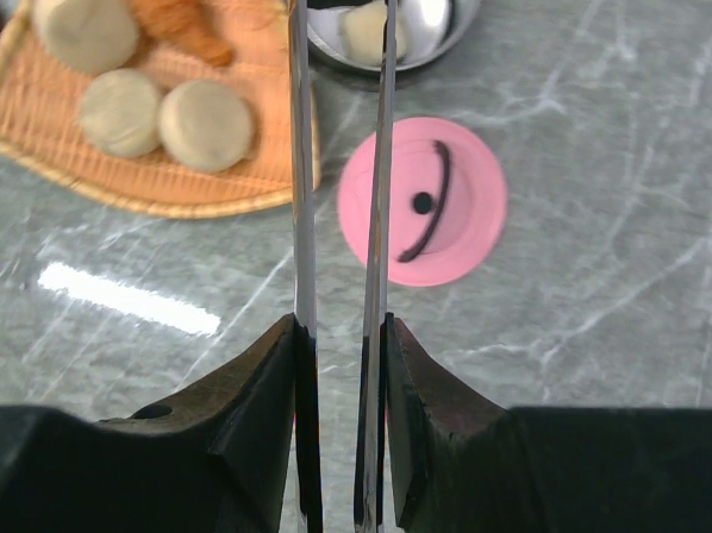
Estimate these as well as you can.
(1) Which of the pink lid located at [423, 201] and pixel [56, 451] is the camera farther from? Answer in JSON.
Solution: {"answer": "pink lid located at [423, 201]"}
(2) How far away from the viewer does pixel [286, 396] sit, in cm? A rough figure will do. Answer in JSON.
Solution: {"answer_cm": 11}
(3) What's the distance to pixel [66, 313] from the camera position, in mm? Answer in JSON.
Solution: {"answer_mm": 358}
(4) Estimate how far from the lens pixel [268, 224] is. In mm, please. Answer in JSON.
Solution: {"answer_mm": 355}
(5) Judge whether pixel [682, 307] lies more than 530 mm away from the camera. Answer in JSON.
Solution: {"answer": false}
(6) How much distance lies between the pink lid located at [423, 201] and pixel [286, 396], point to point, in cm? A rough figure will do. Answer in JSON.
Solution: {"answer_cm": 25}
